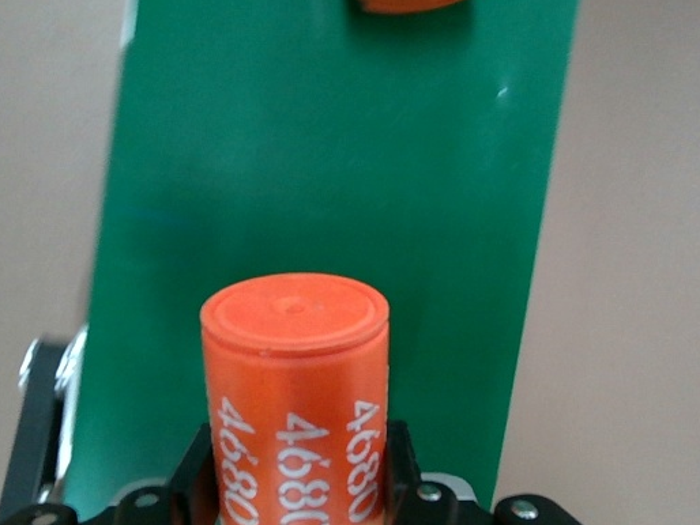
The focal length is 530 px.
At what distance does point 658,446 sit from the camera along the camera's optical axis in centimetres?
29.4

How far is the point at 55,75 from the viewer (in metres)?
0.221

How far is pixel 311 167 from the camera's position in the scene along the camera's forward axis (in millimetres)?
173

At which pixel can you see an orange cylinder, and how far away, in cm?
(294, 380), 10.8 cm

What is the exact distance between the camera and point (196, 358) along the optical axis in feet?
0.567

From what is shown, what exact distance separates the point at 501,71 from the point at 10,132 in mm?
202

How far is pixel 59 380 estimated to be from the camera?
19.6 centimetres

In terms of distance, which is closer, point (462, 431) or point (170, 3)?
point (170, 3)

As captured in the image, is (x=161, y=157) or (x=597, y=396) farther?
(x=597, y=396)

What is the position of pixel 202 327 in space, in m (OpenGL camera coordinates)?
(-0.033, -0.014, -0.117)

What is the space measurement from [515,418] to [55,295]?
0.758 ft

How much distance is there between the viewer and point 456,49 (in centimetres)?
17.8

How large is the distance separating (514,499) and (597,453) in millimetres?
207

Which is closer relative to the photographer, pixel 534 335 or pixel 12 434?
pixel 12 434

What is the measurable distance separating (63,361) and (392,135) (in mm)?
149

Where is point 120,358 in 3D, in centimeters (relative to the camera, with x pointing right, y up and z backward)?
(-7.4, -3.1, -16.8)

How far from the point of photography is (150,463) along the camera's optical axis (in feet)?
0.570

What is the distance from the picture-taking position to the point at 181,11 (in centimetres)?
16.2
